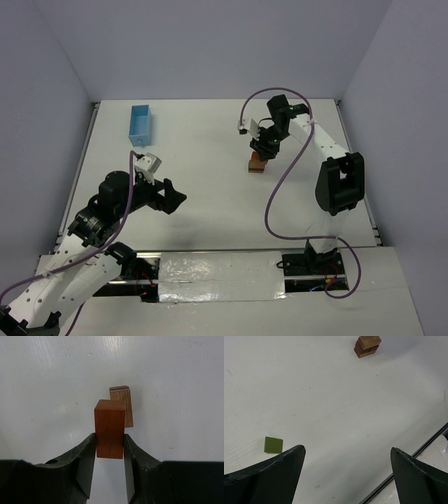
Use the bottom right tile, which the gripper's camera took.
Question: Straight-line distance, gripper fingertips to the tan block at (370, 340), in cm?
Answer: 36.5 centimeters

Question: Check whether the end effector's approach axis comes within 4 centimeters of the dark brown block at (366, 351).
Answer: No

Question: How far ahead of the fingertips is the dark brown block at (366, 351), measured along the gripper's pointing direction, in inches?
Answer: 14.2 inches

